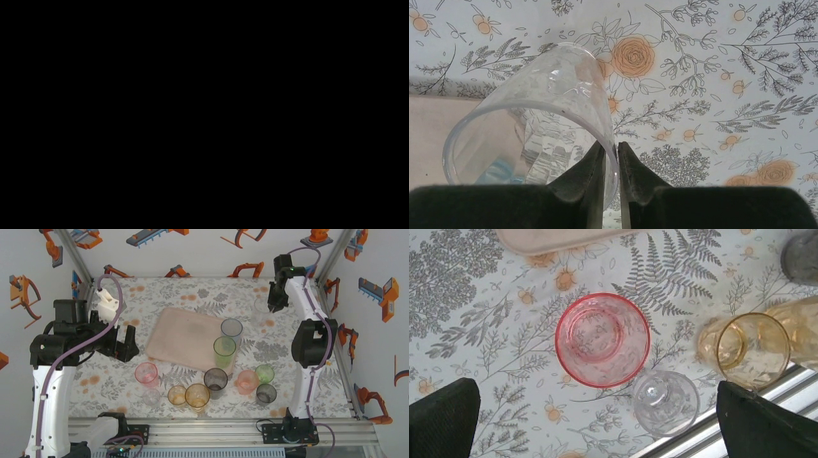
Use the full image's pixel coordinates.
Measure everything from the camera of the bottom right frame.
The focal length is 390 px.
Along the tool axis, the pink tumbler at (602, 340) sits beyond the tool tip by 19 centimeters.
